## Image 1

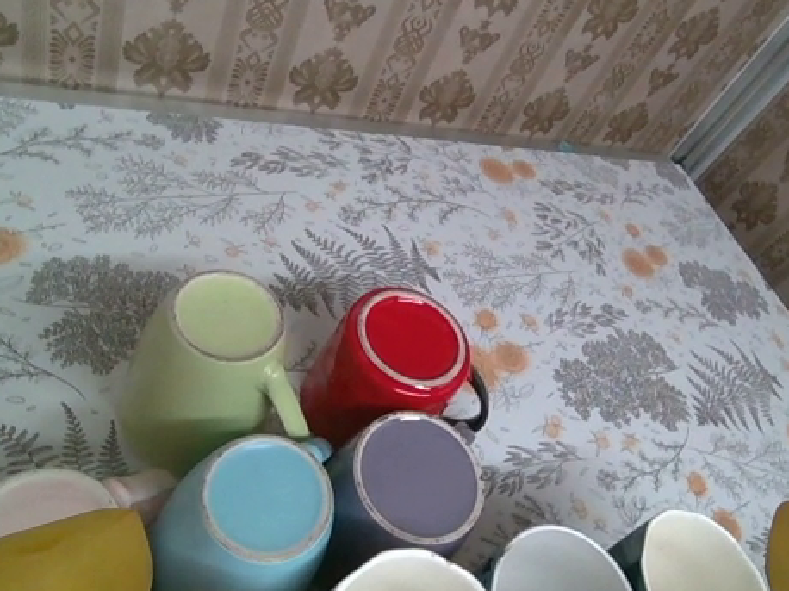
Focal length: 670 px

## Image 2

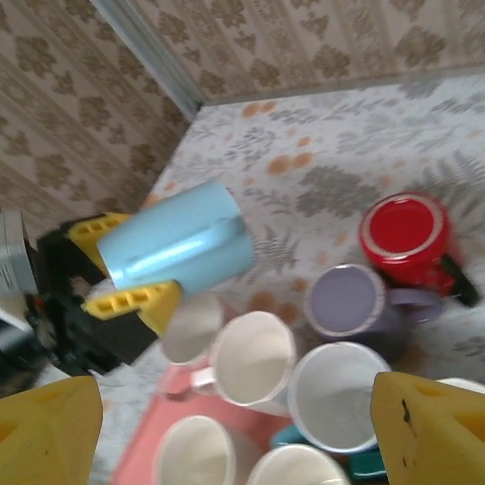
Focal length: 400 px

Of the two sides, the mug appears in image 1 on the left.
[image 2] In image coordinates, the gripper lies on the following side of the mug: left.
